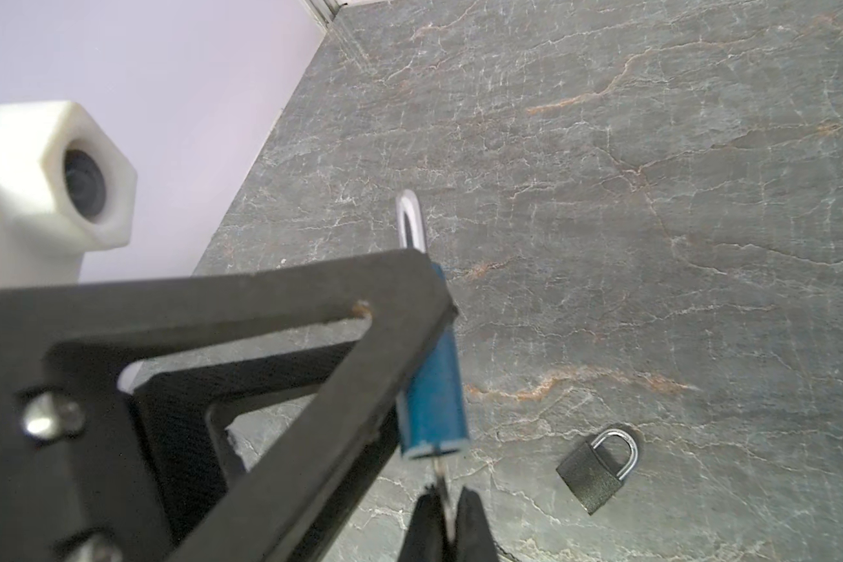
If this photo were rotated 90 degrees clockwise, would the grey padlock located at (595, 468) end up nearer the bottom or top?
[A] top [B] bottom
B
If a robot told to pick up whichever of the blue padlock located at (434, 393) or the grey padlock located at (595, 468) is on the right grabbed the wrong one, which did it grab?
[A] the grey padlock [B] the blue padlock
B
Towing the grey padlock located at (595, 468) and the blue padlock located at (434, 393) away from the lens together, is the blue padlock located at (434, 393) the trailing one?
[A] yes [B] no
A
Imagine walking toward the camera from a point far beyond both objects along its line of sight. Which would you reach second, the blue padlock located at (434, 393) or the grey padlock located at (595, 468)?
[A] the blue padlock [B] the grey padlock
A
